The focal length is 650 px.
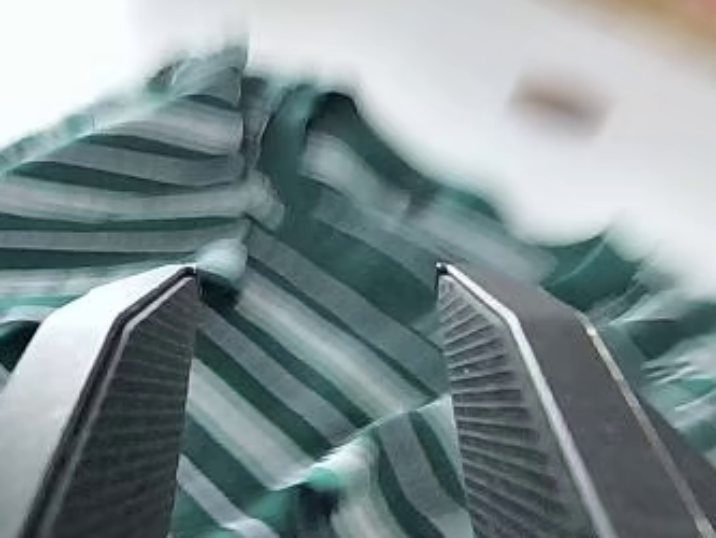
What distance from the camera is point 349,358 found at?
209 millimetres

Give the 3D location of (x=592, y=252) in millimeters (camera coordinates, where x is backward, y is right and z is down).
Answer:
(-271, 95, -7)

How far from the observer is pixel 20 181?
0.742ft

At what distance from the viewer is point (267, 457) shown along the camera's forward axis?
0.587 feet

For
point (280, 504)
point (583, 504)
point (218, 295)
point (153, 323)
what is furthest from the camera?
point (218, 295)

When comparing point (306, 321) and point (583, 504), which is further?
point (306, 321)

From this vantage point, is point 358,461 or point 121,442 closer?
point 121,442

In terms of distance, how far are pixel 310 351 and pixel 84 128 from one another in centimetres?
12.8

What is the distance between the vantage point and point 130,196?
0.238 meters

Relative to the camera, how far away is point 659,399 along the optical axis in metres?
0.215

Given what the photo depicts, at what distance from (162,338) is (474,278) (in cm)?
4.2

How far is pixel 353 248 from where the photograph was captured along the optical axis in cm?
24.7

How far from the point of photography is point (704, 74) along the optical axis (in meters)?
0.455

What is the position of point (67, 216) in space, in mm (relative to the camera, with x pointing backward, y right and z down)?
(-226, -103, -19)

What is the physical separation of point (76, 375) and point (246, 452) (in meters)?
0.119

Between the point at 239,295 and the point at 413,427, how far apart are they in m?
0.073

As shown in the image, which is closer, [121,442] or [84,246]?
[121,442]

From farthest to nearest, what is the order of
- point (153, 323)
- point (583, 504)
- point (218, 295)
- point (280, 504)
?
point (218, 295) → point (280, 504) → point (153, 323) → point (583, 504)

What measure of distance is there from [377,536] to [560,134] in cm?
25.4

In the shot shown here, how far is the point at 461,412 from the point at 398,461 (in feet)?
0.322

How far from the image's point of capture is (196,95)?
0.270 meters

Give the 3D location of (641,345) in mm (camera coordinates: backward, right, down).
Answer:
(-232, 98, 26)

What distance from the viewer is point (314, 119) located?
0.957ft
